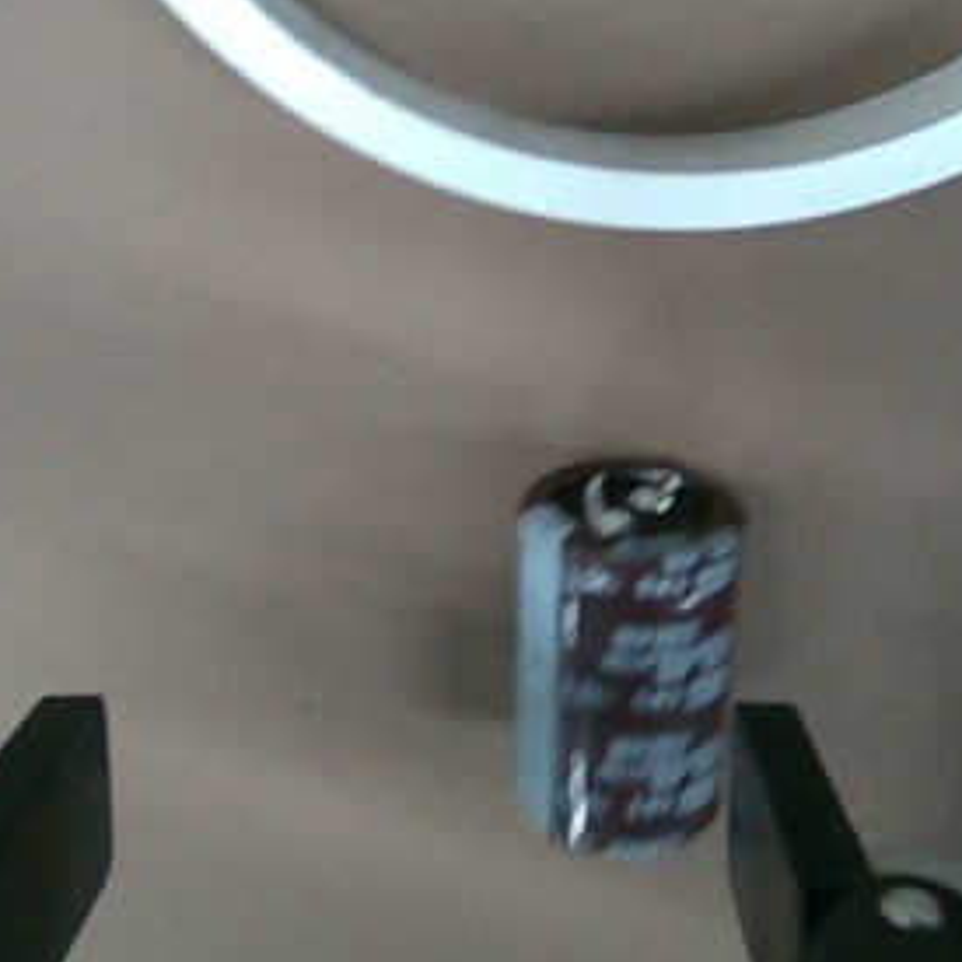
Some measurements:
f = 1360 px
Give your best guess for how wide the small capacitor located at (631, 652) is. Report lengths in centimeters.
2.9 centimeters

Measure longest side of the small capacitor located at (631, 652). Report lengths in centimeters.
5.3 centimeters

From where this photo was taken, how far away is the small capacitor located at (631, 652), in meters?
0.175 meters

